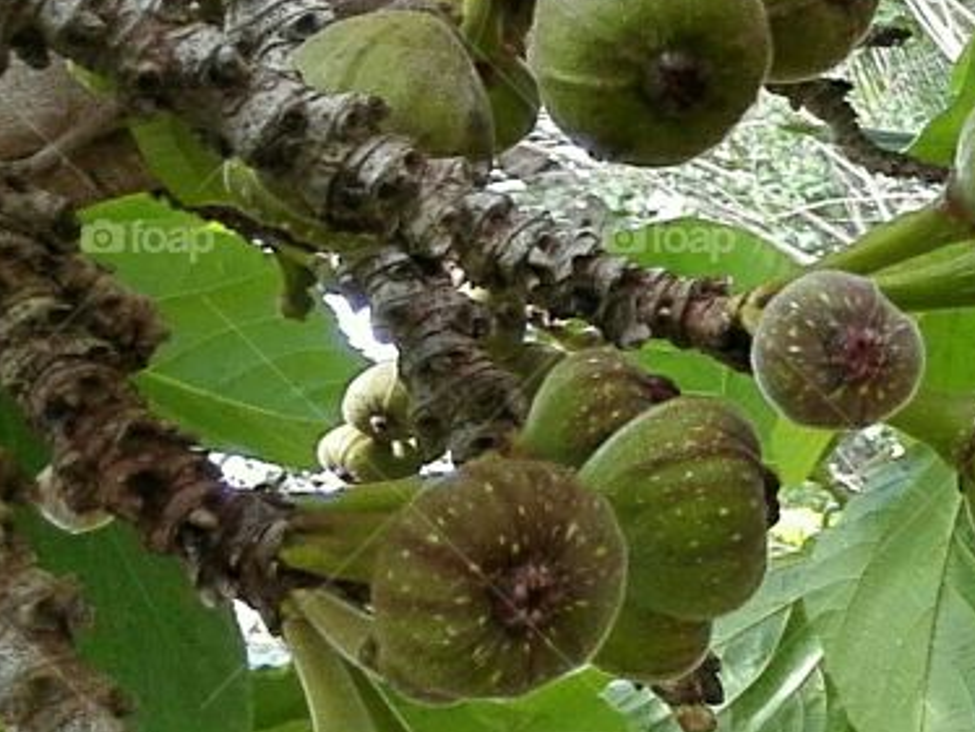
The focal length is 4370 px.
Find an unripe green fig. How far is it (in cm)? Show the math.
Position in the image: (647, 48)
Edges: (527, 50), (770, 45)
Apparent size = √((770 - 527)² + (50 - 45)²) = 243 px
Real size ≈ 3.5 cm
Distance from the camera = focal length × real size / apparent size = 4370 × 3.5 / 243 = 62.9 cm
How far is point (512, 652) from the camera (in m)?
0.601
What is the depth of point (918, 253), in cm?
73.3
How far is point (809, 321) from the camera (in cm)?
65.5
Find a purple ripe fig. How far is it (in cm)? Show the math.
Position in the image: (494, 582)
Edges: (374, 668), (603, 501)
Apparent size = √((603 - 374)² + (668 - 501)²) = 283 px
Real size ≈ 3.8 cm
Distance from the camera = focal length × real size / apparent size = 4370 × 3.8 / 283 = 58.7 cm
